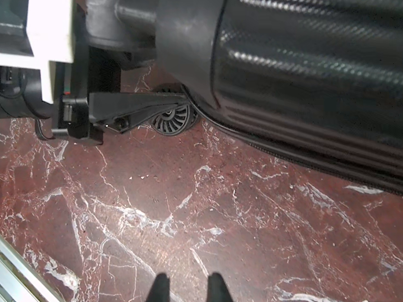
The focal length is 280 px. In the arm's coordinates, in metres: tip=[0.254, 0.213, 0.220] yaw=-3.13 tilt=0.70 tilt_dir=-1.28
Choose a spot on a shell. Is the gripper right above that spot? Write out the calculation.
Shell: pixel (395, 38)
Spot straight below the gripper: (232, 223)
Offset right in the picture ~ 0.067 m
Offset up in the picture ~ 0.073 m
Picture right, in the arm's axes = (cos(yaw), sin(yaw)) = (cos(-3.13), sin(-3.13)) = (-1.000, -0.012)
Picture up, in the arm's axes = (-sin(yaw), cos(yaw)) = (0.012, -1.000)
Move = offset right * picture right + offset up * picture up = 0.067 * (-1.000, -0.012) + 0.073 * (0.012, -1.000) = (-0.066, -0.074) m
New position = tip + move = (0.254, 0.213) + (-0.066, -0.074) = (0.188, 0.139) m
Distance to move = sqrt((-0.066)**2 + (-0.074)**2) = 0.099 m
Lined up (within 0.02 m)? 0.099 >= 0.02, so no
